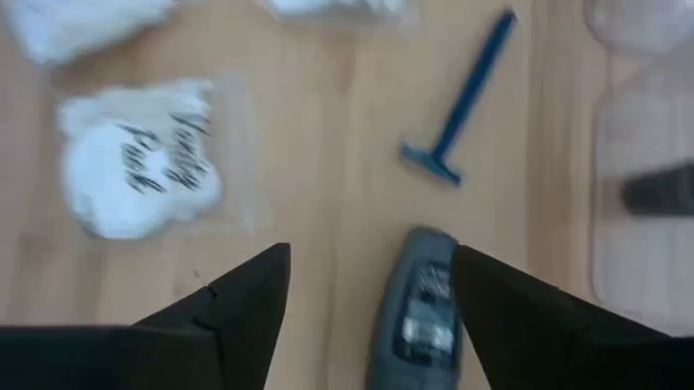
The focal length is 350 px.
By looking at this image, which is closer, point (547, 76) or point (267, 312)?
point (267, 312)

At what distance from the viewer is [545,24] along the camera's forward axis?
221mm

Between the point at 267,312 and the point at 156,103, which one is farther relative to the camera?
the point at 156,103

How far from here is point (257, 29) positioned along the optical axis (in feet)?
0.705

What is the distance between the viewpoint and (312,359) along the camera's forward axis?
0.200m

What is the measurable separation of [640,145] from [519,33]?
10.2 centimetres

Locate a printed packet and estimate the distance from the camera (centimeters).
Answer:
[141, 161], 18.4 centimeters

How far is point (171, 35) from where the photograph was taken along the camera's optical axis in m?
0.212

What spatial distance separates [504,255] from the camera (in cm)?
20.8

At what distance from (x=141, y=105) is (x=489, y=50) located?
20.6cm

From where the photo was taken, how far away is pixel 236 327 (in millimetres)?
66

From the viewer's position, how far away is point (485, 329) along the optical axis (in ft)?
0.281

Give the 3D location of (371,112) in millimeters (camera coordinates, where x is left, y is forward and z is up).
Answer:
(-16, 213, 51)

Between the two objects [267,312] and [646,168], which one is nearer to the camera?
[267,312]

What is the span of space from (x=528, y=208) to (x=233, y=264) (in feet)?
0.585

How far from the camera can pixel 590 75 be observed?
219 millimetres

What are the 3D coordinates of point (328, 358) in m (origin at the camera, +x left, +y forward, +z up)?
(0.009, 0.200, -0.092)

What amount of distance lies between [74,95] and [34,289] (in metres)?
0.115
